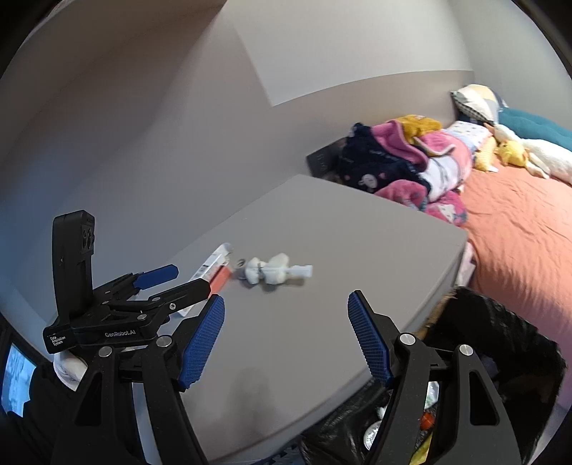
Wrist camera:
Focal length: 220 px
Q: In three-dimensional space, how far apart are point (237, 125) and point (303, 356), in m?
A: 0.520
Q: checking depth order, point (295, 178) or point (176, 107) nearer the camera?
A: point (176, 107)
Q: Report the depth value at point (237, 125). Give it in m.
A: 0.490
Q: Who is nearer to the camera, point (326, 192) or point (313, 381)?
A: point (313, 381)
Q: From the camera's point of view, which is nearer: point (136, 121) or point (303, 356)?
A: point (303, 356)
